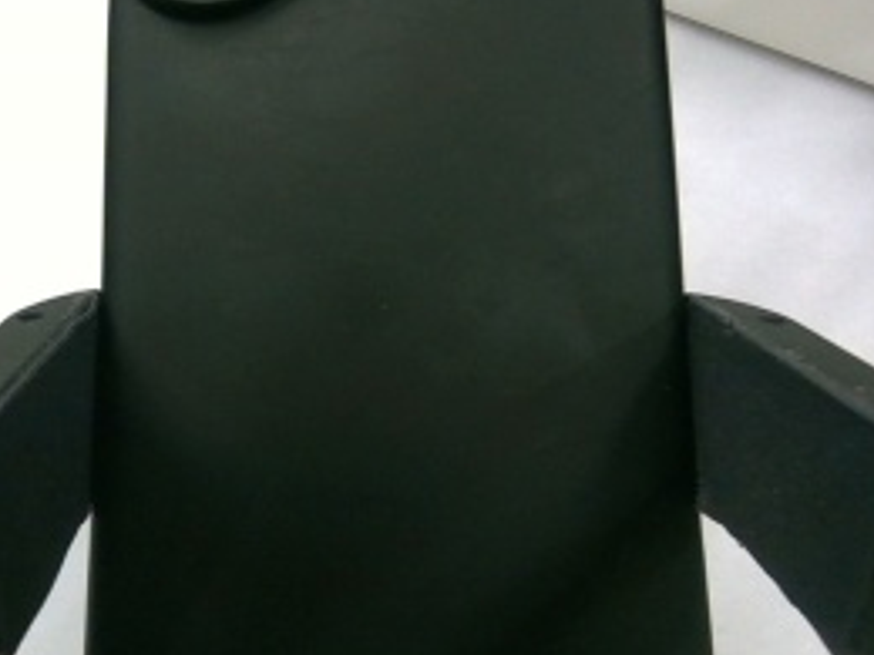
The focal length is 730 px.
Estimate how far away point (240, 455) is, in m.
0.09
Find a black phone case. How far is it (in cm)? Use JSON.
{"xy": [394, 492], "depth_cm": 8.7}
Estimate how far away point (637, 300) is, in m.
0.09
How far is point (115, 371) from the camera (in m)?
0.09
